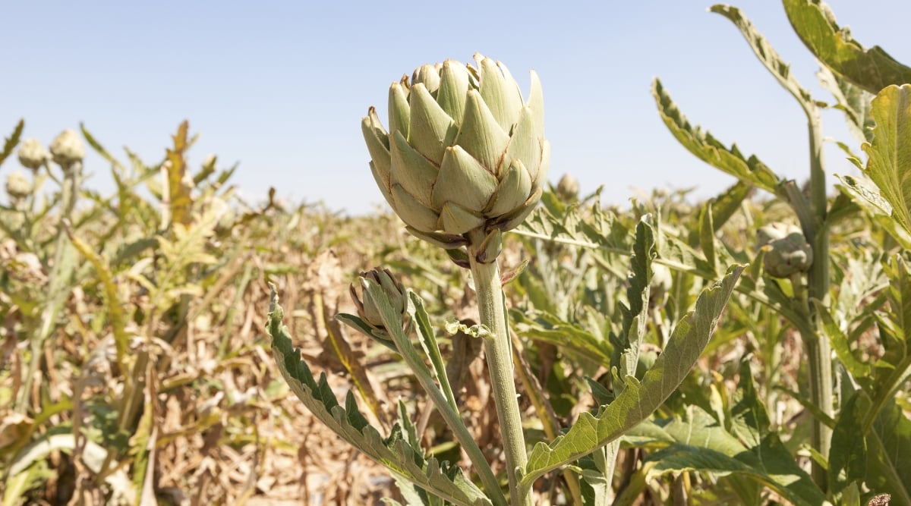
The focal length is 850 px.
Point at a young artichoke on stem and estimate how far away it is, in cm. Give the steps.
Position in the image: (459, 150)
Edges: (433, 243), (487, 59)
Size in pixels = √((487 - 433)² + (243 - 59)²) = 192 px
Actual size ≈ 10.0 cm
Distance = focal length × actual size / size in pixels = 850 × 10.0 / 192 = 44.3 cm
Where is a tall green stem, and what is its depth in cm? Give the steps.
Position in the image: (820, 293)
Edges: (814, 108), (823, 487)
Size in pixels = √((823 - 814)² + (487 - 108)²) = 379 px
Actual size ≈ 31.7 cm
Distance = focal length × actual size / size in pixels = 850 × 31.7 / 379 = 71.1 cm
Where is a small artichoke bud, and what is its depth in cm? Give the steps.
Position in the image: (368, 304)
Edges: (377, 268), (379, 335)
Size in pixels = √((379 - 377)² + (335 - 268)²) = 67 px
Actual size ≈ 3.8 cm
Distance = focal length × actual size / size in pixels = 850 × 3.8 / 67 = 48.2 cm
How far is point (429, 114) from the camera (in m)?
0.433
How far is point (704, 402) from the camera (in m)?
0.707
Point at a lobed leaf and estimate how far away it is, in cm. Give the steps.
Position in the image: (638, 390)
Edges: (523, 486), (743, 268)
Size in pixels = √((743 - 523)² + (486 - 268)²) = 310 px
Actual size ≈ 15.2 cm
Distance = focal length × actual size / size in pixels = 850 × 15.2 / 310 = 41.7 cm
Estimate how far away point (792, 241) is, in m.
0.691
